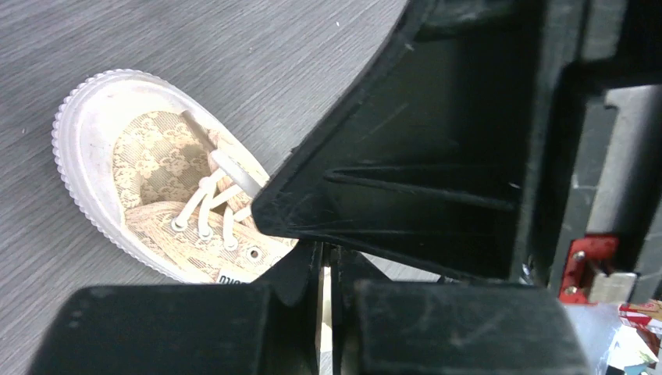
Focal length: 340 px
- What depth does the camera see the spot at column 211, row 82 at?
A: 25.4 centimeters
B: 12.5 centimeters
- A
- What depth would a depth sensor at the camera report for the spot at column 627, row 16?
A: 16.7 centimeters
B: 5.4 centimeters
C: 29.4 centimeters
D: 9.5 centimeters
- B
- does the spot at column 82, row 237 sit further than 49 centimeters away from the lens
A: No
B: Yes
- A
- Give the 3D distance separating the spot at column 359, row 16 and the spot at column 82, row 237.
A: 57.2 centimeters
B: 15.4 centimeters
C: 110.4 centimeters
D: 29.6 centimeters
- D
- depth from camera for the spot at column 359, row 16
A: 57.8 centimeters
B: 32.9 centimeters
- B
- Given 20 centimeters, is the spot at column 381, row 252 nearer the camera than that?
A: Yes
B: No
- A
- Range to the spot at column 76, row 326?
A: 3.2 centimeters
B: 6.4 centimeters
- A
